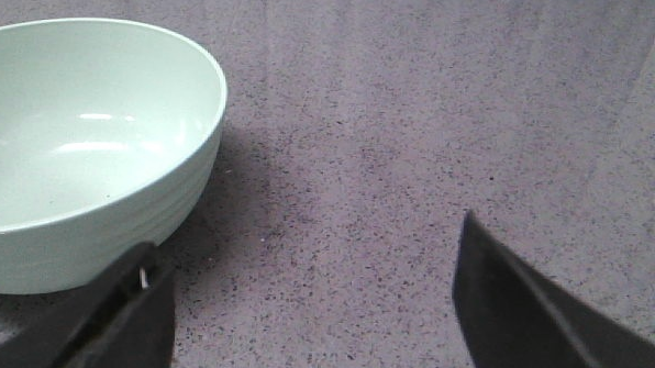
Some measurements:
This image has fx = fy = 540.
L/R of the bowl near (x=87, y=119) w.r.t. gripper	left
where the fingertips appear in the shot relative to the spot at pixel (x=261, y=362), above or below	above
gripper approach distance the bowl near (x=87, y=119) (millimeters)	274
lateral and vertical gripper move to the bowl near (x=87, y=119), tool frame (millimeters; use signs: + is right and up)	-160, -62
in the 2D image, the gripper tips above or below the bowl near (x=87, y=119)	below
